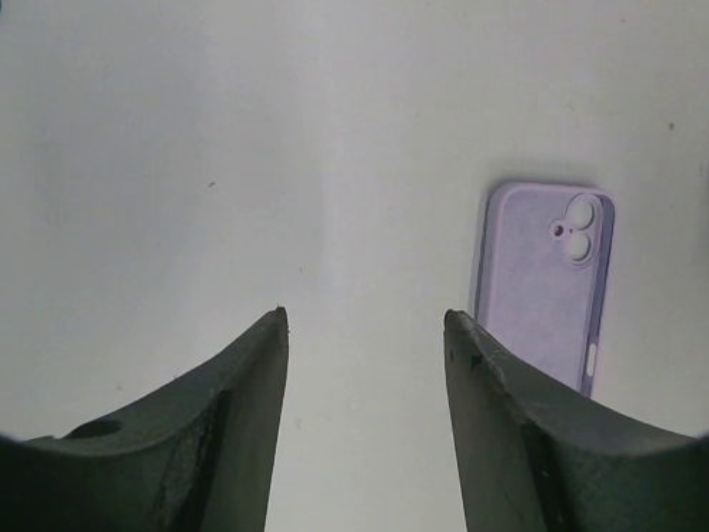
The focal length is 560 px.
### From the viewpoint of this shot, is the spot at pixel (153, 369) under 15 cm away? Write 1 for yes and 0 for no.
0

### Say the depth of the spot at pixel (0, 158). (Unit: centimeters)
around 21.9 cm

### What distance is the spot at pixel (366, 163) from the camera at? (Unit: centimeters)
around 26.0 cm

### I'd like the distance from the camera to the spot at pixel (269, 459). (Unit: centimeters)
around 12.3 cm

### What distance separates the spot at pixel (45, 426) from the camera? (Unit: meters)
around 0.243 m

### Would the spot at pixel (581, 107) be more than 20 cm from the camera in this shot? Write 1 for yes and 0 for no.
1

